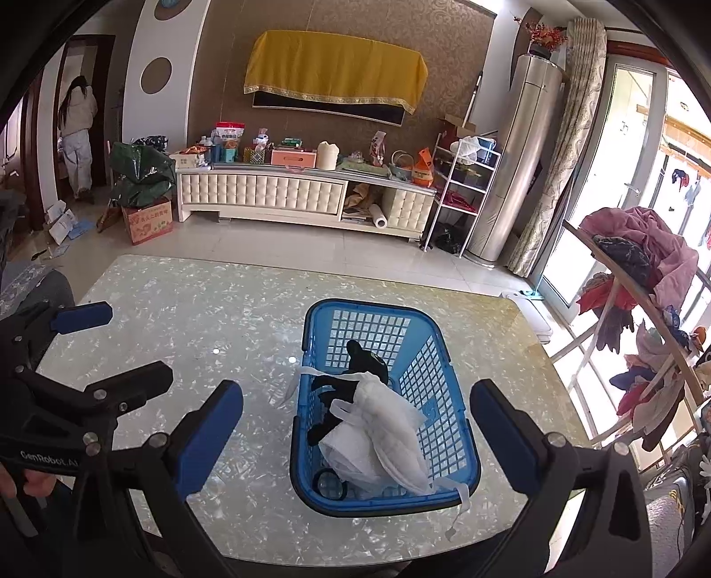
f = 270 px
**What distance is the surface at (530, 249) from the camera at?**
172.5 cm.

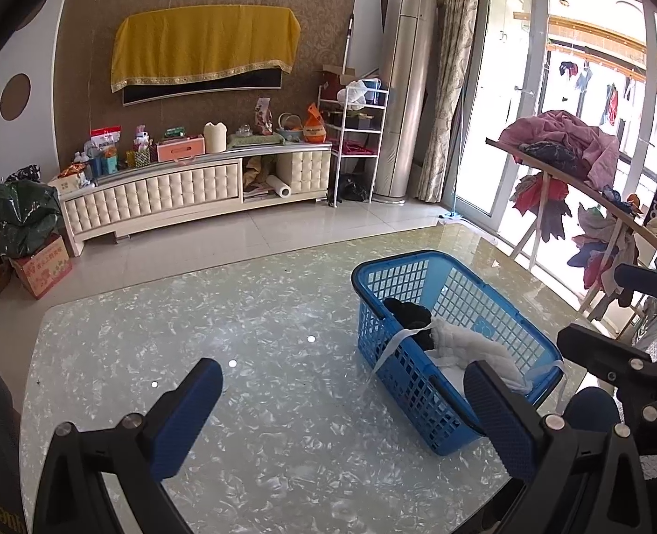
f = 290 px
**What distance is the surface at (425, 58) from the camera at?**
151.2 cm.

